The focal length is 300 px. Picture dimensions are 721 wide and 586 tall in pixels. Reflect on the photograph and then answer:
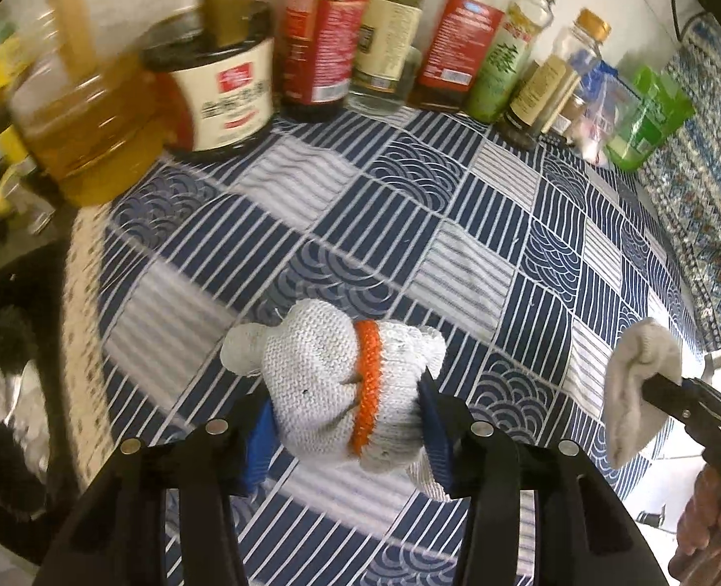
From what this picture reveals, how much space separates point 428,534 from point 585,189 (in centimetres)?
41.5

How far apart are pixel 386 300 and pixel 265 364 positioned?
117mm

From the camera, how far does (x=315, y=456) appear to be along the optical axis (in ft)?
0.295

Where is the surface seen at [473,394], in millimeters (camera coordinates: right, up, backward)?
(75, -67, -184)

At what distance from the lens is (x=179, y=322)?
6.47 inches

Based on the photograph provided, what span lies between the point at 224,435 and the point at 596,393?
289 millimetres

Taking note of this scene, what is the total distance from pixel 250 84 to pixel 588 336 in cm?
34.5

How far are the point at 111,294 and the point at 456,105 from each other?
367 millimetres

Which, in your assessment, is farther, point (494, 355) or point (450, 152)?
point (450, 152)

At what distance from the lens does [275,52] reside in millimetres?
176

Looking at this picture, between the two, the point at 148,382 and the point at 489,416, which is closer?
the point at 148,382

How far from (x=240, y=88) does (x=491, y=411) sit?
0.277 m

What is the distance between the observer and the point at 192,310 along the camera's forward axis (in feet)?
0.554

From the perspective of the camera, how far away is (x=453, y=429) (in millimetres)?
76

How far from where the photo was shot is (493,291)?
21.5 centimetres

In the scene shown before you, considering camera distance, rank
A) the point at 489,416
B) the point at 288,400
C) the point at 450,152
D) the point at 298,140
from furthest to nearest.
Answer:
1. the point at 450,152
2. the point at 298,140
3. the point at 489,416
4. the point at 288,400

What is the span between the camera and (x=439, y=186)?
241 mm

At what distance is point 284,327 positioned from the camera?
96 mm

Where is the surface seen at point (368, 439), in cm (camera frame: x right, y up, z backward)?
(0.3, -4.8, -9.1)

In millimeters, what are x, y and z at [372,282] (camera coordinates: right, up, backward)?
(8, 7, -199)

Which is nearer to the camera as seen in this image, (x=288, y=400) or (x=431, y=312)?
(x=288, y=400)

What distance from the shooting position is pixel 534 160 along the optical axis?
11.59 inches

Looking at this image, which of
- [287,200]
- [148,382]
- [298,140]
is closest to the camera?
[148,382]
